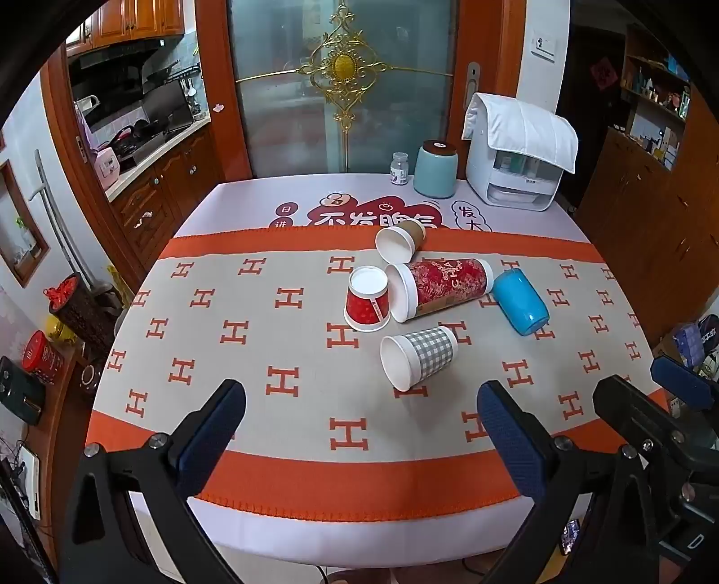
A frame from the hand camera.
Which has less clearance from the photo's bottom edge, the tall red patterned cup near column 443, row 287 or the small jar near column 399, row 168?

the tall red patterned cup

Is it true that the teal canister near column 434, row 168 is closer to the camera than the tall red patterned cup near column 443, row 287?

no

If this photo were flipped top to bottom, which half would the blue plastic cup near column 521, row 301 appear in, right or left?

right

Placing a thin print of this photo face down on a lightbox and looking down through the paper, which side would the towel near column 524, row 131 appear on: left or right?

left

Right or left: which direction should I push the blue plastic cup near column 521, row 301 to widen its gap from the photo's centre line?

right

